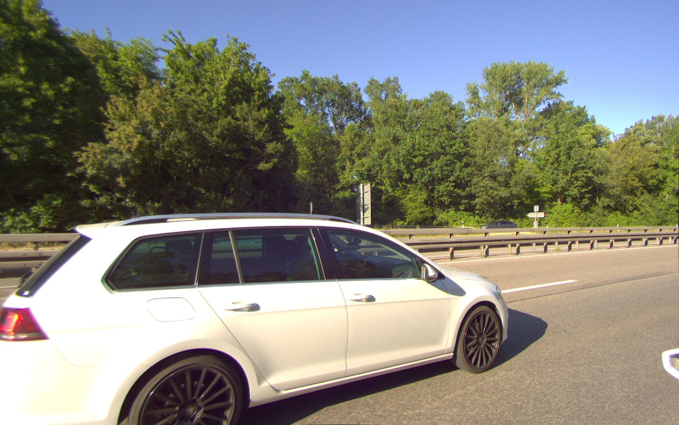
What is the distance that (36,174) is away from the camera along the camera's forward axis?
62.9ft

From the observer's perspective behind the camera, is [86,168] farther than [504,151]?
No

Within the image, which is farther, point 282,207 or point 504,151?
point 504,151

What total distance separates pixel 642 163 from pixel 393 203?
156 ft

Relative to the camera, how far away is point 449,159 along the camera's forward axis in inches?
2014

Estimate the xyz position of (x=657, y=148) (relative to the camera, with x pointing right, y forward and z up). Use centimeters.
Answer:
(6268, 6914, 1274)

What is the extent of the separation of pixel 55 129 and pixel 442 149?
147 feet

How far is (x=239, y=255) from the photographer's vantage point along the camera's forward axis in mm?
2388

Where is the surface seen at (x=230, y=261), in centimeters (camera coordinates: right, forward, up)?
(-75, 232, -30)

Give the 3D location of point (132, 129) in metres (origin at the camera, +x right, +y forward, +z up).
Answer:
(-10.82, 18.01, 4.25)

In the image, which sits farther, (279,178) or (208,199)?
(279,178)

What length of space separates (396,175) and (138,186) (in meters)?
38.1

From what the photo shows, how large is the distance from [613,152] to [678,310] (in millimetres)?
70911

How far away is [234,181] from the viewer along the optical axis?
23540 mm

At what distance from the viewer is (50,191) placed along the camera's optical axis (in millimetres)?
19623

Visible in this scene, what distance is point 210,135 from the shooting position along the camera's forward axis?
20122mm

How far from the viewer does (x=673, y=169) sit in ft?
197

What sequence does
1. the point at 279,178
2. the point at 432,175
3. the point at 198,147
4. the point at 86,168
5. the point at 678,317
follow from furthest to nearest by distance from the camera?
the point at 432,175
the point at 279,178
the point at 198,147
the point at 86,168
the point at 678,317

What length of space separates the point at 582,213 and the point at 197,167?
183 ft

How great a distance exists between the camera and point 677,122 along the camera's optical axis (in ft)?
229

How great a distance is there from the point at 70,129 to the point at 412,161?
41049mm

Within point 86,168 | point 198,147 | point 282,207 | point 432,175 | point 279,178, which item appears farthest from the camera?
point 432,175

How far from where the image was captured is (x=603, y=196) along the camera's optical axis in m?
53.3
